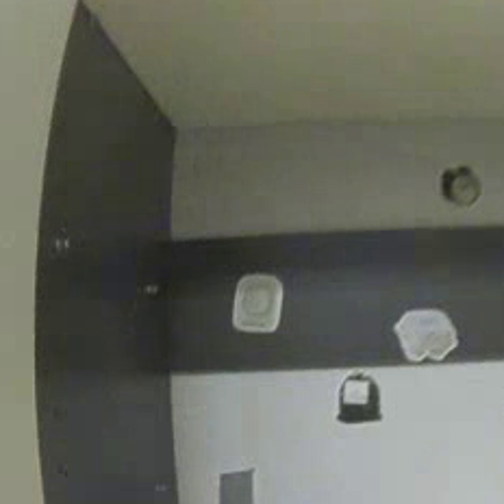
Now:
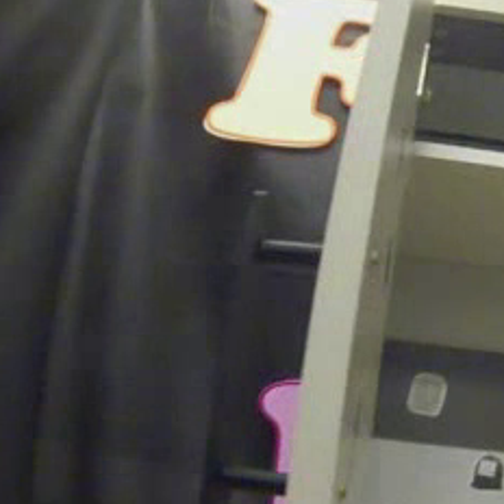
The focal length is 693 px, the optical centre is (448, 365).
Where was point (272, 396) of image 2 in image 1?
hidden
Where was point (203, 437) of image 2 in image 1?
hidden
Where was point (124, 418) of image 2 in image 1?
out of view
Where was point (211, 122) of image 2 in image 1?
out of view
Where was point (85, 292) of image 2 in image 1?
out of view
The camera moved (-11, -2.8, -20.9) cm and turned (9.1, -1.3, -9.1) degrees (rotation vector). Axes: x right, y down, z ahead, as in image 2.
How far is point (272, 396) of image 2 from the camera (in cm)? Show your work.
In image 1: hidden, so can't triangulate
Estimated depth ≈ 78.3 cm
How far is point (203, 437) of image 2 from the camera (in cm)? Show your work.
In image 1: hidden, so can't triangulate
Estimated depth ≈ 77.9 cm
